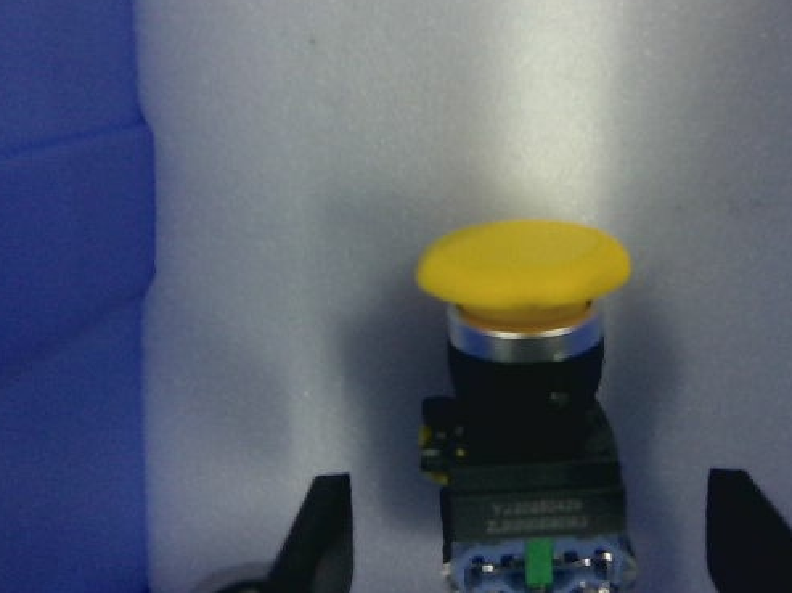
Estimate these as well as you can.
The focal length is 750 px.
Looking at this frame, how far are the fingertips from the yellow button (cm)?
5.8
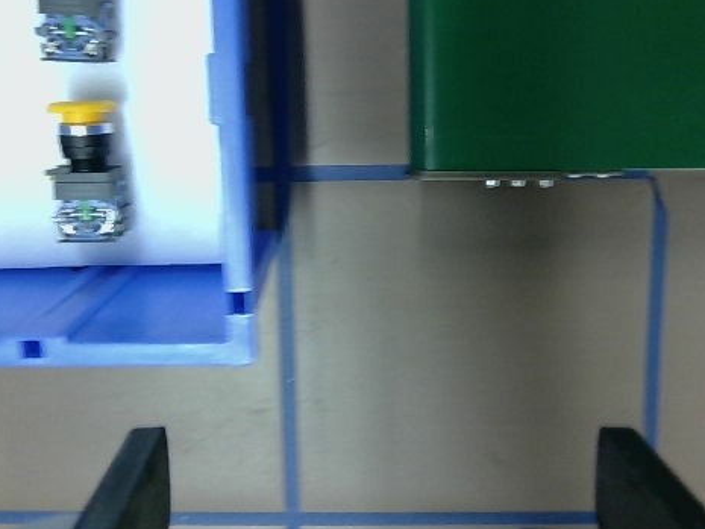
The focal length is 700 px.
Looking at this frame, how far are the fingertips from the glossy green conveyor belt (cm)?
28.6
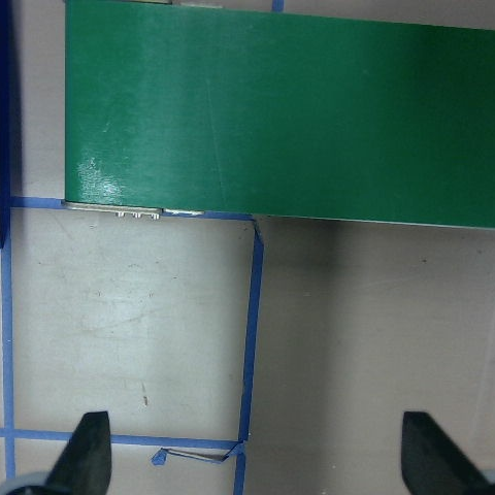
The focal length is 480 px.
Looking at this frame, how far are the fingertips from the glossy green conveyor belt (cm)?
26.9
